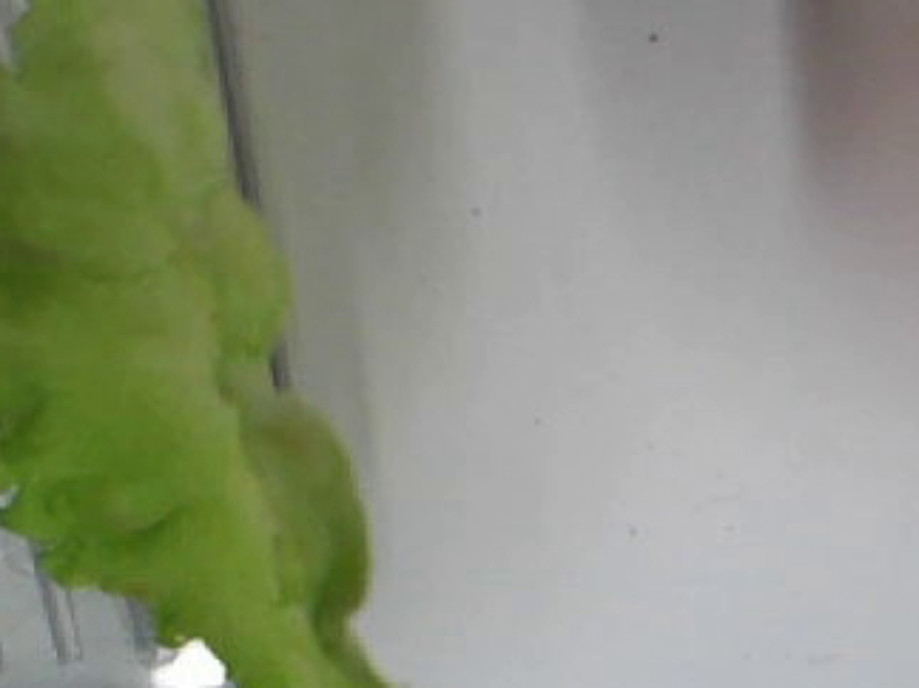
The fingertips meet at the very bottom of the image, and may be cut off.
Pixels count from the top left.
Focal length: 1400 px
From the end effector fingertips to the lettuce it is 6 cm.
